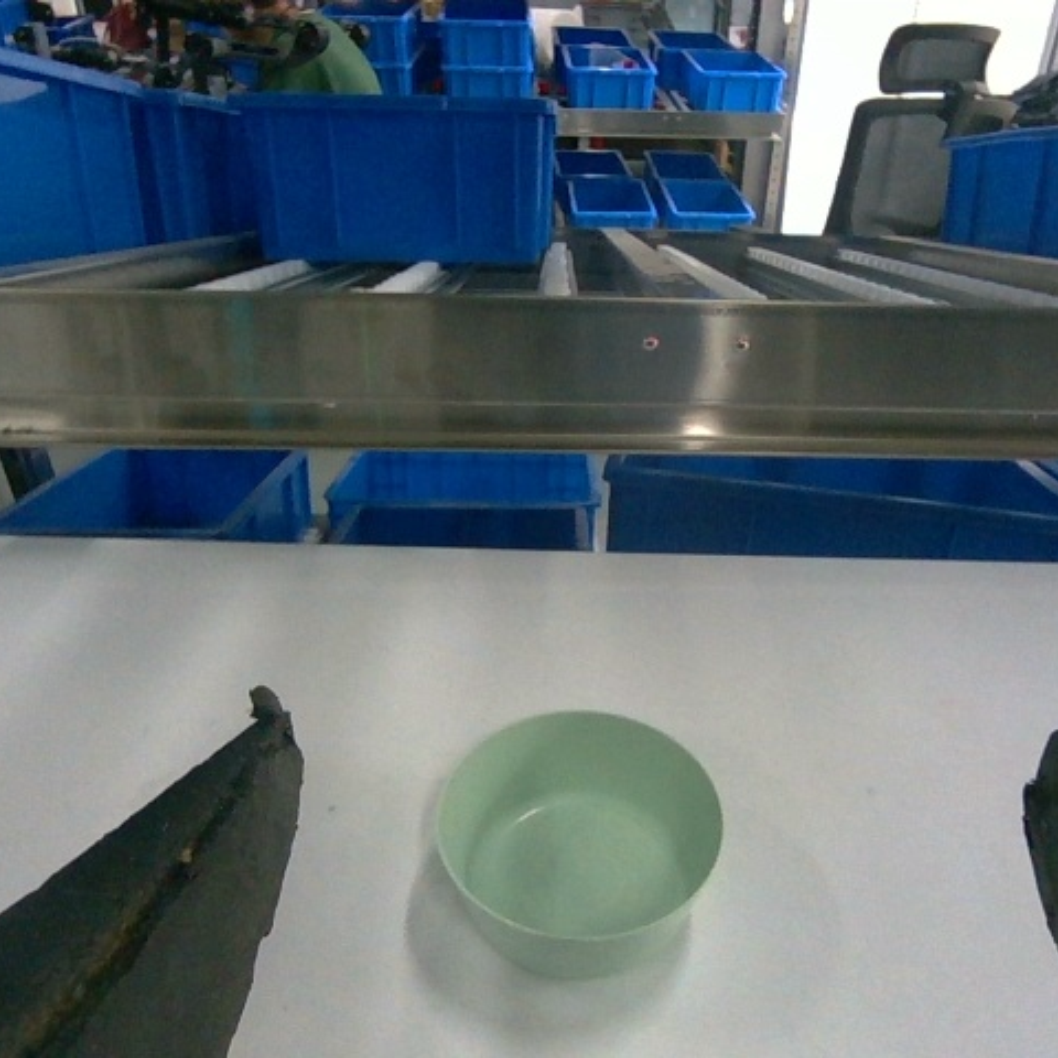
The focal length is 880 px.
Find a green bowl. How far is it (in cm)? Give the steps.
Position in the image: (578, 821)
Edges: (521, 721), (649, 953)
Size in the image = √((649 − 521)² + (953 − 721)²) = 265 px
True size ≈ 11.6 cm
Depth = focal length × true size ÷ size in the image = 880 × 11.6 ÷ 265 = 38.5 cm
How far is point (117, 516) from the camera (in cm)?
155.1
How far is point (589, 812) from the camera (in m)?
0.42
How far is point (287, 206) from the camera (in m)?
0.98
